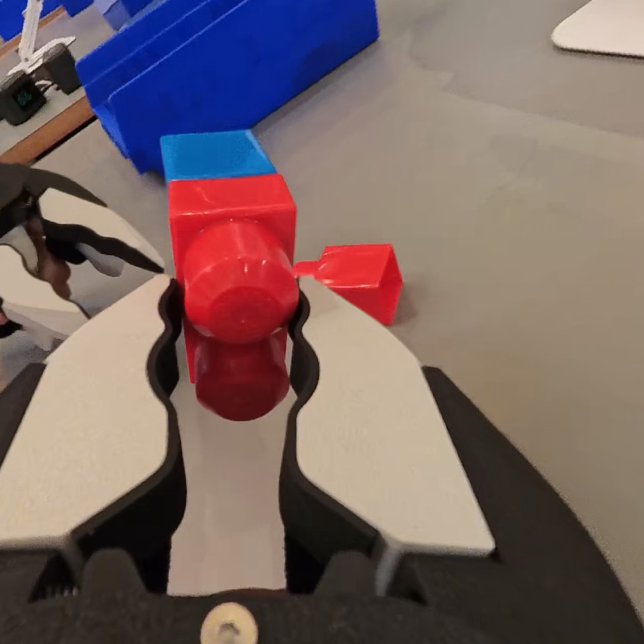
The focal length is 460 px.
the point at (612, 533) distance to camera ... 18 cm.
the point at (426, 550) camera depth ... 7 cm.
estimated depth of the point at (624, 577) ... 17 cm.
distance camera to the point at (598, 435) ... 20 cm.
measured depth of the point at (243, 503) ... 22 cm.
